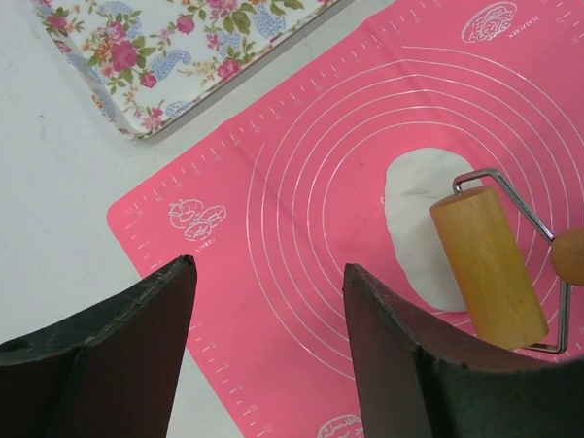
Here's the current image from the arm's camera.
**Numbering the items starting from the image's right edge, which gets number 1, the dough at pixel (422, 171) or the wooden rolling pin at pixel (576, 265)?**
the wooden rolling pin

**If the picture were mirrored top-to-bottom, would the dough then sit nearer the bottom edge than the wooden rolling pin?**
yes

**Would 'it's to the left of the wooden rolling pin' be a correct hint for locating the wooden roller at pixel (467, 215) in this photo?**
yes

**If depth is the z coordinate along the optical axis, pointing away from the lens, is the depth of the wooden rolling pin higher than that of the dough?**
no

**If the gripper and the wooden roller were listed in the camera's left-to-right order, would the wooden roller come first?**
no

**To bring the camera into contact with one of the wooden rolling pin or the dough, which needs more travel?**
the dough

